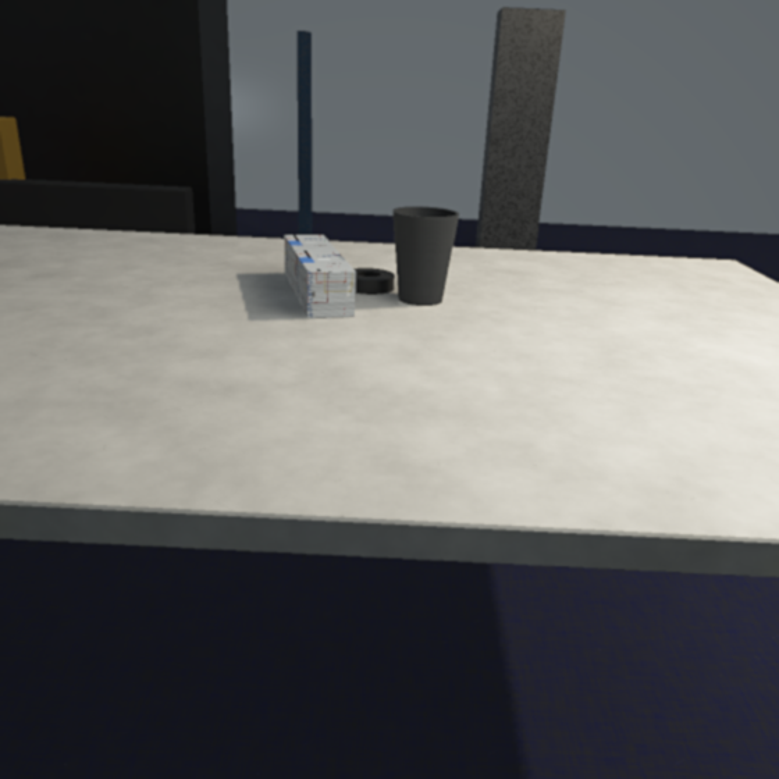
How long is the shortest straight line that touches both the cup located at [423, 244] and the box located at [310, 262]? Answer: ~0.07 m
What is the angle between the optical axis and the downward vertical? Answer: ~67 deg
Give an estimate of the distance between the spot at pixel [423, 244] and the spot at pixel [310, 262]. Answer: ~0.14 m
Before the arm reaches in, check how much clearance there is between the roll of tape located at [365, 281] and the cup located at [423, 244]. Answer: ~0.02 m
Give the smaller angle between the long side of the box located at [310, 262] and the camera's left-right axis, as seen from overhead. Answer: ~75 deg
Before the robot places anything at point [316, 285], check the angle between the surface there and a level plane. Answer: ~90 deg
